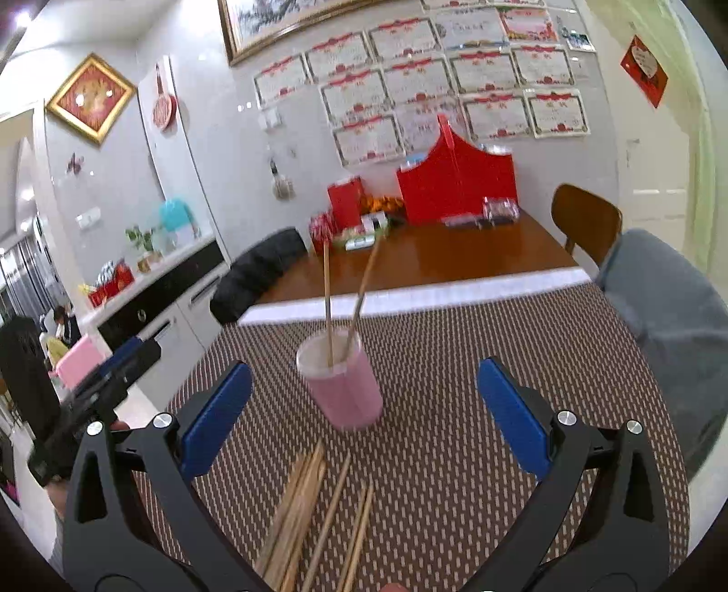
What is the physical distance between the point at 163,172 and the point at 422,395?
5.904 ft

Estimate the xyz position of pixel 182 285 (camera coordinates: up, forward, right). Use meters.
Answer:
(-0.022, 1.181, -0.908)

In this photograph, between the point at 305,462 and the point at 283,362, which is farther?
the point at 283,362

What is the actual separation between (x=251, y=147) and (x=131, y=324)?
3.222 feet

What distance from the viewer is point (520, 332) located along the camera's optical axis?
1.264 feet

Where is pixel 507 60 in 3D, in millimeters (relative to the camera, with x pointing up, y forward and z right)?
(861, 735, 553)

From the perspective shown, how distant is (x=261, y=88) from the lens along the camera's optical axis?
1000 millimetres

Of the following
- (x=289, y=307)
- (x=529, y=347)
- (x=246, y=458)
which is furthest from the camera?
(x=289, y=307)

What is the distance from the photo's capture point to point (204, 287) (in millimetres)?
1325

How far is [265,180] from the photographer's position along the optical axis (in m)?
1.234

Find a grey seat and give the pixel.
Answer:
[669,292]

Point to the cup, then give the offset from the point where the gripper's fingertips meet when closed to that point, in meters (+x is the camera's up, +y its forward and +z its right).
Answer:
(344, 387), offset (-0.080, 0.163, -0.024)

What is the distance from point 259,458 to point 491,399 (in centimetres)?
34.7

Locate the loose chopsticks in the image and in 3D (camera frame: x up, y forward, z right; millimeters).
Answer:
(310, 515), at (-255, 222, -60)

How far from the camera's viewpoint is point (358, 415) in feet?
1.040

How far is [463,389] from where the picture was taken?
334 mm

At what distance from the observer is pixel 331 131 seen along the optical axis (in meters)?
1.061

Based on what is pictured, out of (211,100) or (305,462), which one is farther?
(211,100)

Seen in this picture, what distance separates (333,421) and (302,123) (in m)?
1.153

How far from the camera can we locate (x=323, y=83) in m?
0.955
